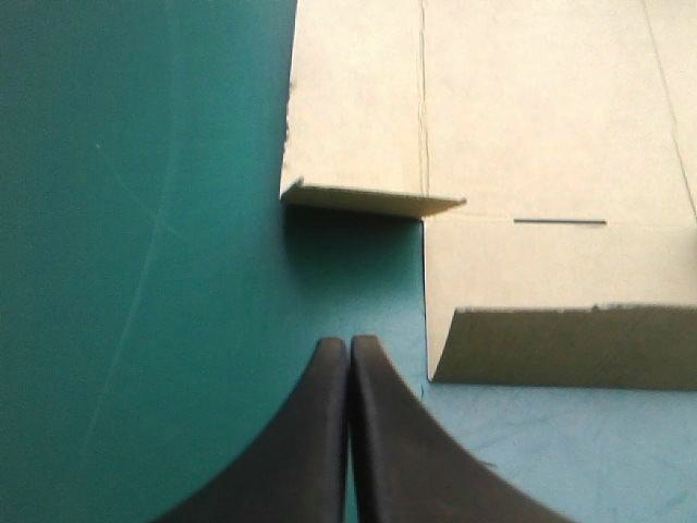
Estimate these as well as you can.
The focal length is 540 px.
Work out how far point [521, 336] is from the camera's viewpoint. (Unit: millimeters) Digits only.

259

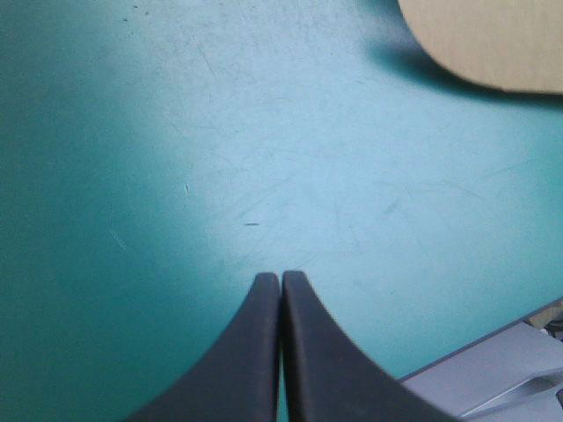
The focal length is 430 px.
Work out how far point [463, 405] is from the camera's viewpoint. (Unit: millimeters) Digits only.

278

